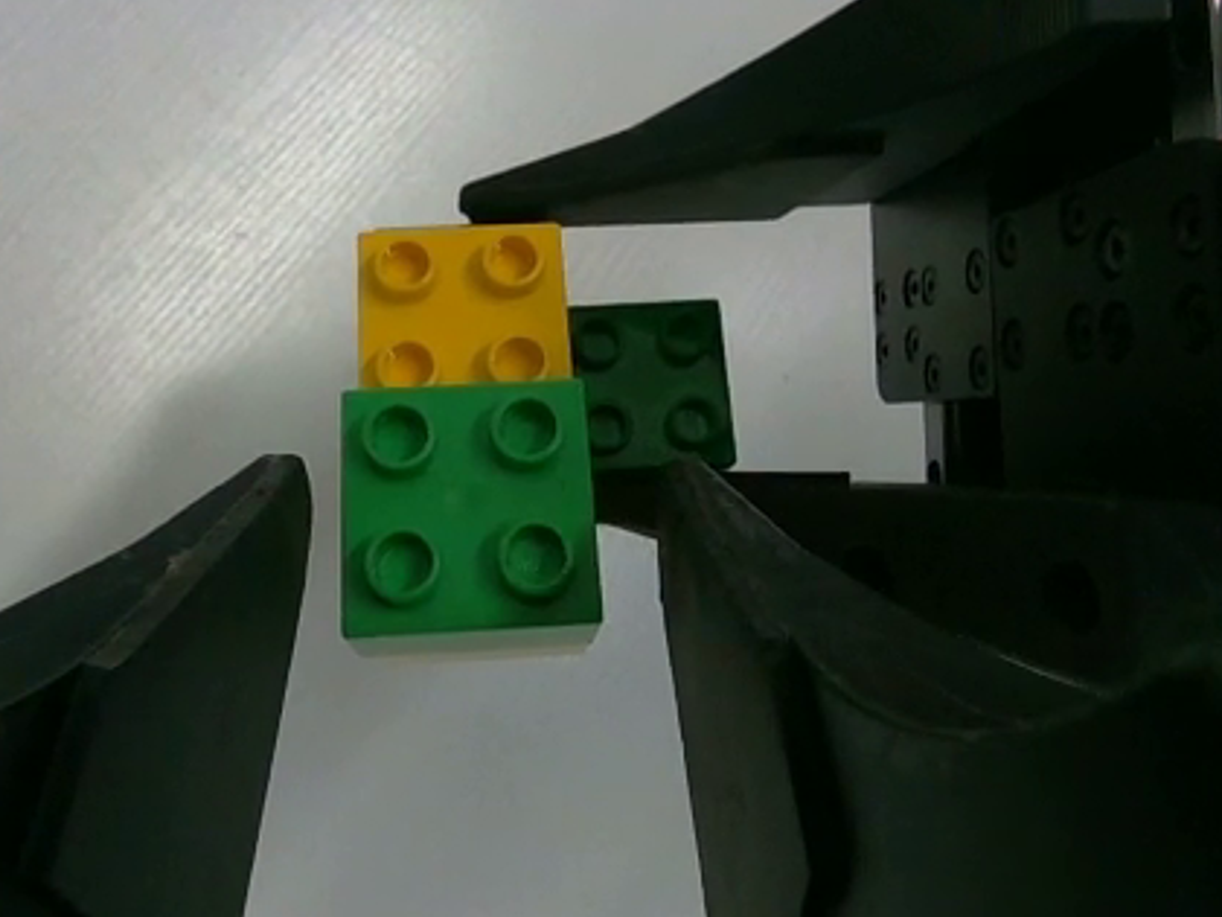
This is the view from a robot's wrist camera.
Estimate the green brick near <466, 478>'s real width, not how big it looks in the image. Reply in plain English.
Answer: Around 3.1 cm across.
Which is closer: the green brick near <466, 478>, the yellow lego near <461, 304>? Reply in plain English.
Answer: the green brick
